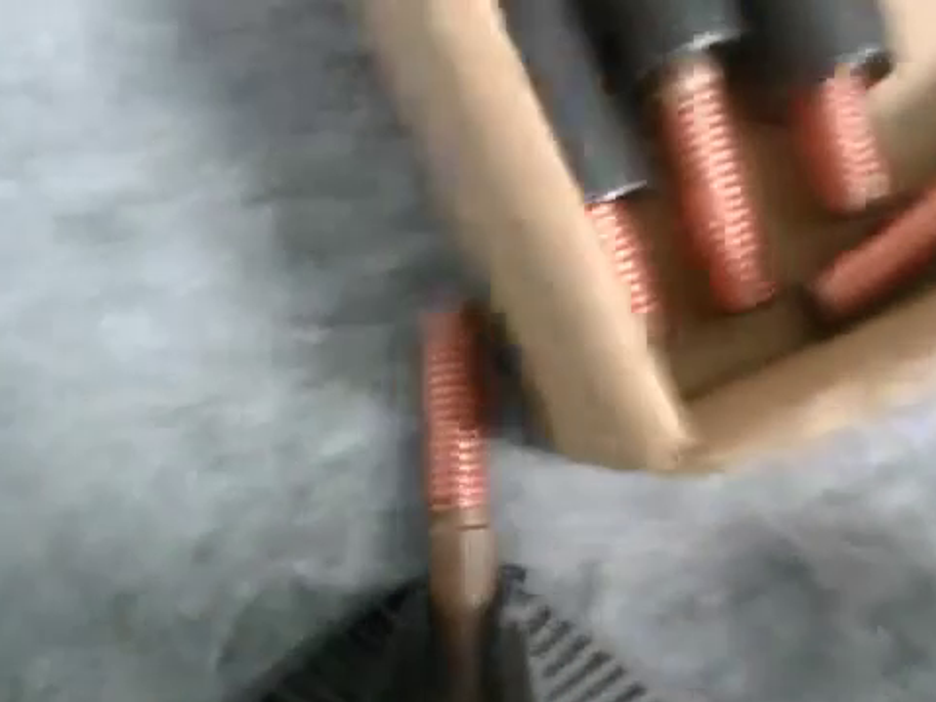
Input: Along whichever side is longest, how long is the copper bolt at (696, 122)?
Output: Roughly 3.2 centimetres
Input: What's your best estimate of how long the copper-coloured hex-head bolt at (831, 118) is?
Output: Roughly 1.7 centimetres
Input: Depth of the copper-coloured hex-head bolt at (831, 118) from the viewer?
Output: Roughly 11.2 centimetres
